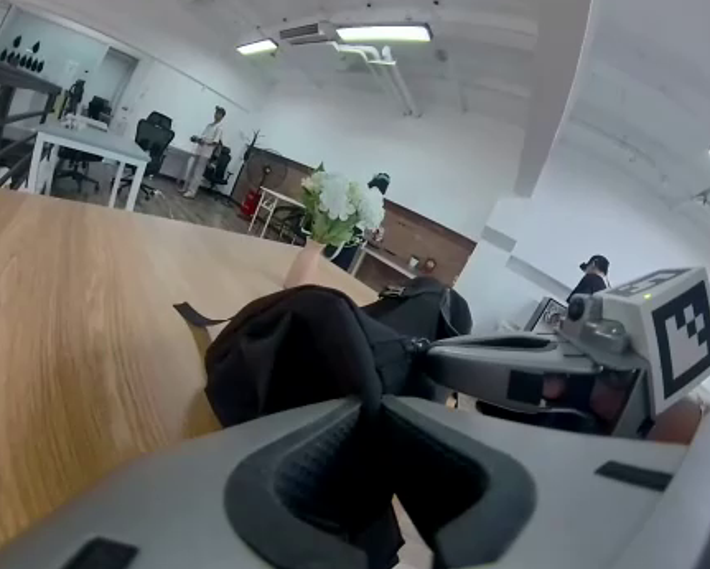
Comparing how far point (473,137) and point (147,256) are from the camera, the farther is point (473,137).
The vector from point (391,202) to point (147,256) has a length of 3.37 metres.
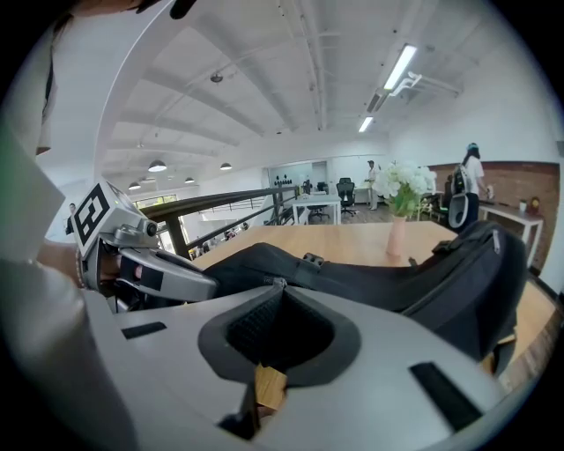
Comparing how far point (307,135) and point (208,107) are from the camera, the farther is point (307,135).
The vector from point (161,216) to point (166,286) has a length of 0.59 metres.
